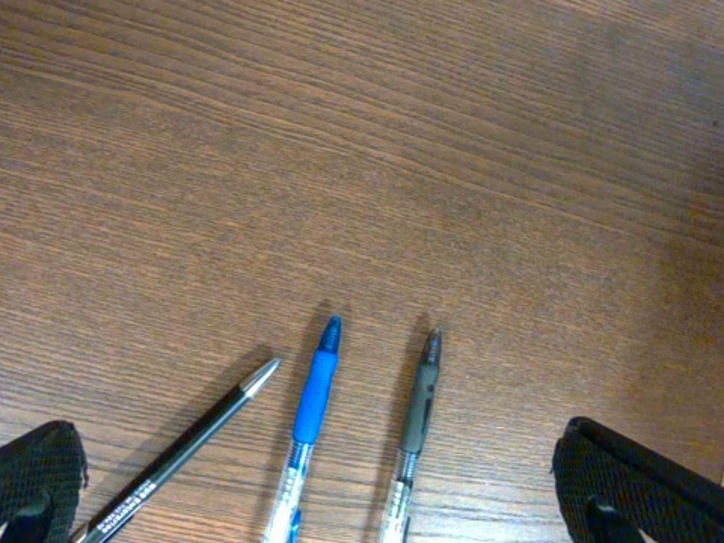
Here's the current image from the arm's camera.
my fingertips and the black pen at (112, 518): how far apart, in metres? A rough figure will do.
Roughly 0.16 metres.
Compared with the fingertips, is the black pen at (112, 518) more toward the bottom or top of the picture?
Bottom.
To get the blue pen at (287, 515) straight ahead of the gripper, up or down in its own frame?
Down.
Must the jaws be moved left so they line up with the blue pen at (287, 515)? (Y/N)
Y.
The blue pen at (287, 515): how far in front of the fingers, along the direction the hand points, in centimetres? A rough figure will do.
Roughly 8 centimetres.
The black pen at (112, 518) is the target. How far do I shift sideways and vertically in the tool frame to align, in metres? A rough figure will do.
Left by 0.09 metres, then down by 0.11 metres.
